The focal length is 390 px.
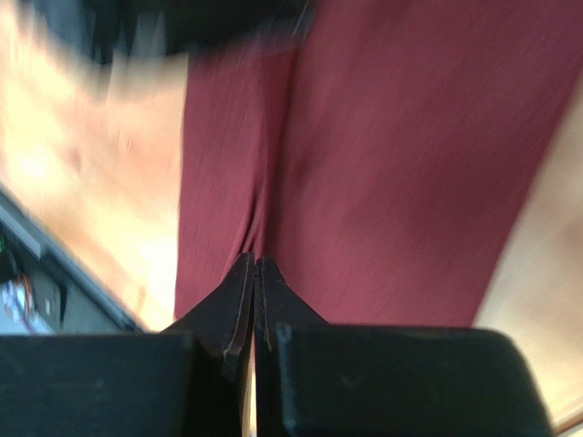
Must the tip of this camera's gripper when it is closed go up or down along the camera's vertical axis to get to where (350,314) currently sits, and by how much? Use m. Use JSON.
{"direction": "down", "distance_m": 0.036}

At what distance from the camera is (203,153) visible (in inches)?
9.02

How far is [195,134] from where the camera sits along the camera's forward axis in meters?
0.227

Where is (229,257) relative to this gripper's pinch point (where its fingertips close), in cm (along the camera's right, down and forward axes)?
(-2.5, 0.8, 10.2)

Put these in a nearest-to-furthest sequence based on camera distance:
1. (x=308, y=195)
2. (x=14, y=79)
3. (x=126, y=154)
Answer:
1. (x=308, y=195)
2. (x=126, y=154)
3. (x=14, y=79)

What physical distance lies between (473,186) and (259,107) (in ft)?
0.345

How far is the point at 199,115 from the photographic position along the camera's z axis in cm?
22.0

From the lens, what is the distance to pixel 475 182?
0.534 feet

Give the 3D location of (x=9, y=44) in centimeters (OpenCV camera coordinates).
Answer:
(-23.0, -14.3, 29.5)

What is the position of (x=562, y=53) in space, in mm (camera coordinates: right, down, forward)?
(88, -54, 136)

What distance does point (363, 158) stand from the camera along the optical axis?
181 mm

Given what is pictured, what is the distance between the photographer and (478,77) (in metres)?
0.149

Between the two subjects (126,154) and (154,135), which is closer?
(154,135)

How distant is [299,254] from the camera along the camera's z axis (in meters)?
0.219

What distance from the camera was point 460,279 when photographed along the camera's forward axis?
0.181 m

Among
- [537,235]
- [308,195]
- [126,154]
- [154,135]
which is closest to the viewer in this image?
[537,235]

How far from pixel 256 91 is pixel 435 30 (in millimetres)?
85

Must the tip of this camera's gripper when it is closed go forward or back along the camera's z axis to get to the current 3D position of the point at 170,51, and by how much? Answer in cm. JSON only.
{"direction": "back", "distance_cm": 3.3}

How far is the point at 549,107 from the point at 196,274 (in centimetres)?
22.0

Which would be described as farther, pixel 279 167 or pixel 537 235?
pixel 279 167

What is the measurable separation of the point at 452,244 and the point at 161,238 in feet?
0.648

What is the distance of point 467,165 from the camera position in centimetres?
16.2

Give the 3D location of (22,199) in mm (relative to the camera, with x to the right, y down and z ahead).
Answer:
(-284, -20, 385)

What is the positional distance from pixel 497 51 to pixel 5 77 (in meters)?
0.372

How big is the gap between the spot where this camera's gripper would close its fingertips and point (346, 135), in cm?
7.5

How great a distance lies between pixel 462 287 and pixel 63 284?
0.385 meters
